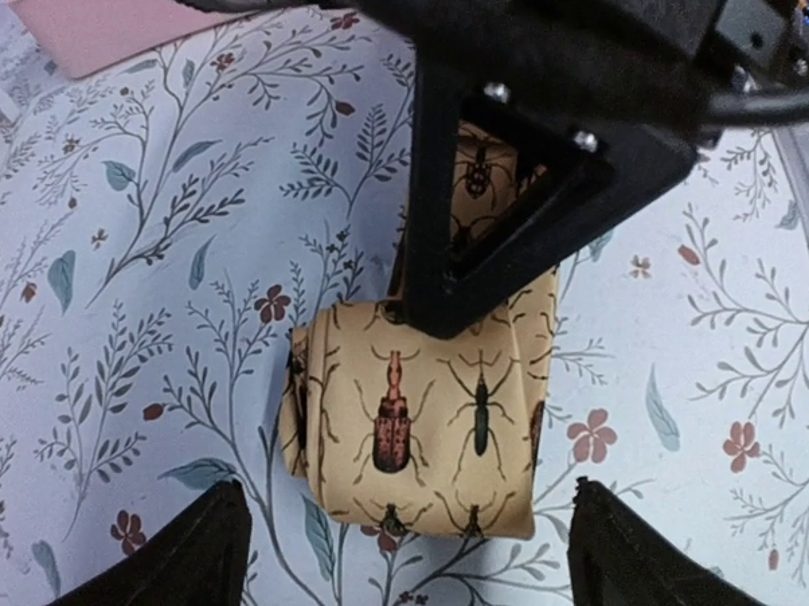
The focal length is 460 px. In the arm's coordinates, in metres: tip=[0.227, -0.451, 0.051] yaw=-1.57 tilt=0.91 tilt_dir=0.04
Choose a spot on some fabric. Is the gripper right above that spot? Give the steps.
Fabric: at (432, 454)
Spot straight below the gripper: (409, 507)
Gap right in the picture ≈ 0.006 m
Gap up in the picture ≈ 0.013 m
Picture right, in the arm's axes = (cos(yaw), sin(yaw)) = (cos(-1.57), sin(-1.57)) = (0.001, -1.000)
Picture up, in the arm's axes = (-sin(yaw), cos(yaw)) = (1.000, 0.001)
Move = gap right · picture right + gap up · picture up = 0.006 · (0.001, -1.000) + 0.013 · (1.000, 0.001) = (0.013, -0.006) m
Goal = tip + move = (0.227, -0.451) + (0.013, -0.006) = (0.240, -0.457) m
Distance to move = √(0.013² + (-0.006)²) = 0.014 m
Lined up (within 0.02 m)? 0.014 < 0.02, so yes
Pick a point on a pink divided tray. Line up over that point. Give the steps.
Pink divided tray: at (94, 14)
Spot straight below the gripper: (409, 507)
Gap right in the picture ≈ -0.191 m
Gap up in the picture ≈ 0.239 m
Picture right, in the arm's axes = (cos(yaw), sin(yaw)) = (cos(-1.57), sin(-1.57)) = (0.001, -1.000)
Picture up, in the arm's axes = (-sin(yaw), cos(yaw)) = (1.000, 0.001)
Move = gap right · picture right + gap up · picture up = -0.191 · (0.001, -1.000) + 0.239 · (1.000, 0.001) = (0.239, 0.191) m
Goal = tip + move = (0.227, -0.451) + (0.239, 0.191) = (0.466, -0.260) m
Distance to move = √(0.239² + 0.191²) = 0.306 m
Lined up already (within 0.02 m)? 0.306 ≥ 0.02, so no
